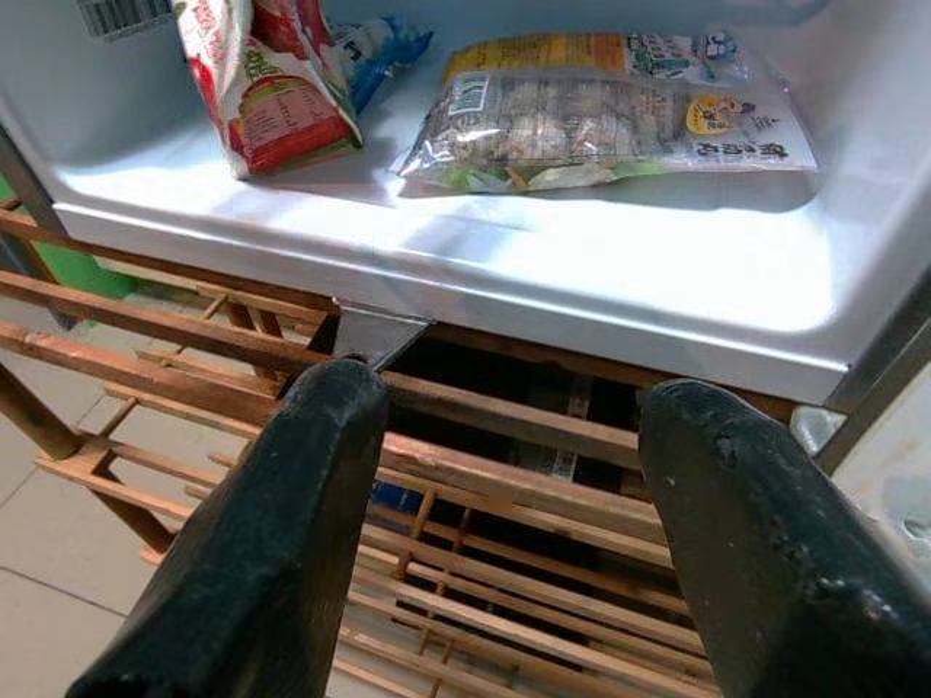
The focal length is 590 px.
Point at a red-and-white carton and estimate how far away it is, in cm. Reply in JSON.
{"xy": [269, 80], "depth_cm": 25.4}
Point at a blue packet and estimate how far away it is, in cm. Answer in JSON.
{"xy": [381, 41], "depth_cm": 33.5}
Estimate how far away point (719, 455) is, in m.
0.074
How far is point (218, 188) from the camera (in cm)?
28.6
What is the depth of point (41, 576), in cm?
79.2
